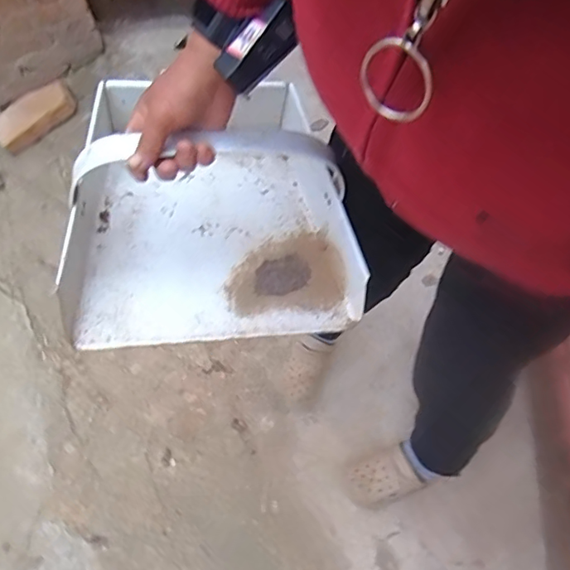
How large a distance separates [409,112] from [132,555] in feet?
3.878

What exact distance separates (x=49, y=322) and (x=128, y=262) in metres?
1.038

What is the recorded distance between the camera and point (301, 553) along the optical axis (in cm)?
103.6

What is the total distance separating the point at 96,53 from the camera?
186.7 centimetres

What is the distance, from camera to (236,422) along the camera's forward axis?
117.1 cm

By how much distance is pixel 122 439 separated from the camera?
1209 mm

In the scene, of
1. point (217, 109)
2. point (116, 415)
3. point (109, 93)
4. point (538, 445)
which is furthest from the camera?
point (116, 415)

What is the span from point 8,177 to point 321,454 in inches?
54.52

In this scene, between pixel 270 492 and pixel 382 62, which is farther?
pixel 270 492

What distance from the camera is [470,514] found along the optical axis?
1.019 m

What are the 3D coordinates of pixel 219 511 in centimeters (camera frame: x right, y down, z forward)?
(-14.1, 48.6, 110.0)

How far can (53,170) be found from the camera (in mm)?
1751

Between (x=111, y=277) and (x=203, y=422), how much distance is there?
29.10 inches

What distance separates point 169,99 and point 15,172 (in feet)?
5.128

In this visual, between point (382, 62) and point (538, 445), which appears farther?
point (538, 445)

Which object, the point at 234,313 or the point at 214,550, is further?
the point at 214,550

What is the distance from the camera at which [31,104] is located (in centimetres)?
179.0

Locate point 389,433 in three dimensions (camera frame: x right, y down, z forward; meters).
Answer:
(0.226, 0.321, 1.108)

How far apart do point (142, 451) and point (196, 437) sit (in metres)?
0.134

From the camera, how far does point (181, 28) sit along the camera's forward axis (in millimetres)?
1884

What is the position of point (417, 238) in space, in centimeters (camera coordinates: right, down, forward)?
(17.3, -6.1, 67.3)

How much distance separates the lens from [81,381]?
132.2 centimetres

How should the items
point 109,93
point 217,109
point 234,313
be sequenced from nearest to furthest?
point 217,109 < point 234,313 < point 109,93
